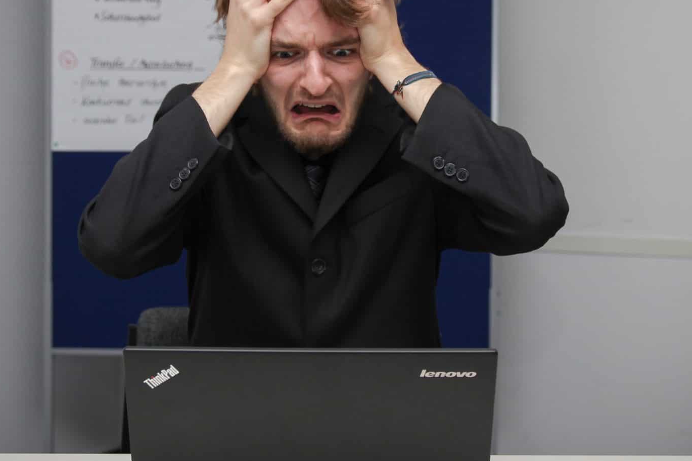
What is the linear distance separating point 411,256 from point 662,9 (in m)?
1.71

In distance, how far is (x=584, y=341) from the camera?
3155 millimetres

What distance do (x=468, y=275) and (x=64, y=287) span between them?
120cm

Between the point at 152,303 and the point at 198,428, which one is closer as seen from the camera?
the point at 198,428

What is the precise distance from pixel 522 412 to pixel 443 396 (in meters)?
2.17

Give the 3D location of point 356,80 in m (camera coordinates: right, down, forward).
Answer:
(0.02, -0.27, 1.72)

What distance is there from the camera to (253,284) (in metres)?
1.72

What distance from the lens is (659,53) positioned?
3.04 metres

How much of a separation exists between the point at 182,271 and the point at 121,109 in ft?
1.69

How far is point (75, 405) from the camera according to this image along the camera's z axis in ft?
10.3

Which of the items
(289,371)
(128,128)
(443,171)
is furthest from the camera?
(128,128)

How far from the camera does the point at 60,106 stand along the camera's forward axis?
281 centimetres

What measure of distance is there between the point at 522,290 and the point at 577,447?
0.55m

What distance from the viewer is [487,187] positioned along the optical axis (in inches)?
61.6

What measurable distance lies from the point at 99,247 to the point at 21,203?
1.60m

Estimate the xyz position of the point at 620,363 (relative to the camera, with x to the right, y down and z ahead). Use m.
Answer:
(0.90, 0.43, 3.16)

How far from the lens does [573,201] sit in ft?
10.2

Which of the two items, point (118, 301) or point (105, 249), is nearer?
point (105, 249)

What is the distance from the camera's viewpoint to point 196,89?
1696 mm

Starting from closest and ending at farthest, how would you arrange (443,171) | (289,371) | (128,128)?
1. (289,371)
2. (443,171)
3. (128,128)

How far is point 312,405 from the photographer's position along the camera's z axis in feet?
3.59

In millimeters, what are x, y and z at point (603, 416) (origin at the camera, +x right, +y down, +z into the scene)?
(841, 605, 3182)

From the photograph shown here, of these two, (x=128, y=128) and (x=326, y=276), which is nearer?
(x=326, y=276)
